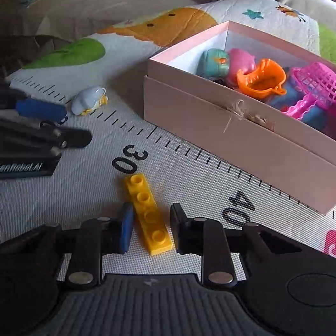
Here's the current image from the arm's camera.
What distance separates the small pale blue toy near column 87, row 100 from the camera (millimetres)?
235 mm
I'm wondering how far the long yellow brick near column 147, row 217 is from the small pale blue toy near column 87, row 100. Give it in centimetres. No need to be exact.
14 cm
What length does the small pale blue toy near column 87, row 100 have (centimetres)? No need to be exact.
4 cm
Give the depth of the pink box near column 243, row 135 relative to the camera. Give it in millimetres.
177 mm
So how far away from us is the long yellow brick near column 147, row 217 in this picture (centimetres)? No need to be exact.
16 cm
